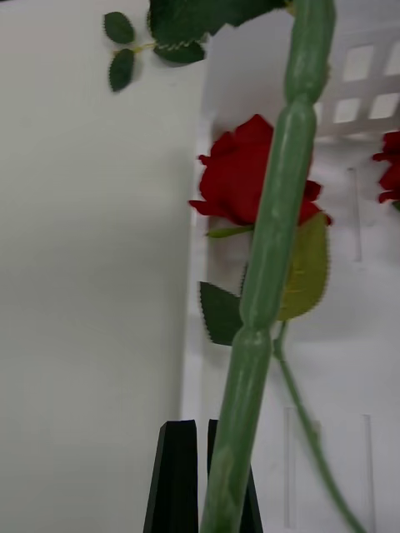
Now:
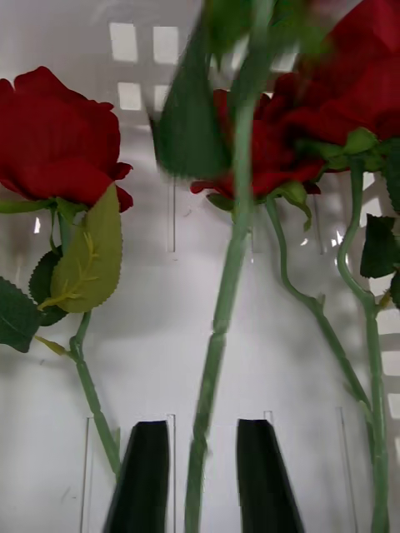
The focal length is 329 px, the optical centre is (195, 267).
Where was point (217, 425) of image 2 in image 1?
out of view
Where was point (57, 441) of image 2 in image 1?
[263, 425]
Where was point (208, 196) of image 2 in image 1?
[393, 203]
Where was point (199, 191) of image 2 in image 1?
[385, 200]
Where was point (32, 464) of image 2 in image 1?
hidden
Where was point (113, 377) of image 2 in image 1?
[309, 376]
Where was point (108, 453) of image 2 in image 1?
[308, 441]
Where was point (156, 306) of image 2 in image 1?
[346, 314]
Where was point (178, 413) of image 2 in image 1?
[374, 415]
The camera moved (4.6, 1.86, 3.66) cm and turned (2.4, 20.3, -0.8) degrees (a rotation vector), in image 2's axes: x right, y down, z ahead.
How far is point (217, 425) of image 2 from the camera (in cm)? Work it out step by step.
Match in image 1: out of view, so can't triangulate
Depth ≈ 19.8 cm
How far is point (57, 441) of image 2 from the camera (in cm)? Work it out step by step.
Match in image 1: (263, 425)
Lens distortion: small
Corrected for the turn = (263, 425) rotated by (-2.4, -20.3, 0.8) degrees = (143, 441)
Shift in x = 143 − 57 = 86 px
Pixels from centre = 143 − 195 = -52 px
Depth = (focal length × move right − pixels from centre × move ahead) ÷ shift = (329 × 4.6 − (-52) × 3.66) ÷ 86 = (1513.4 − (-190.32)) ÷ 86 = 1703.72 ÷ 86 = 19.8 cm
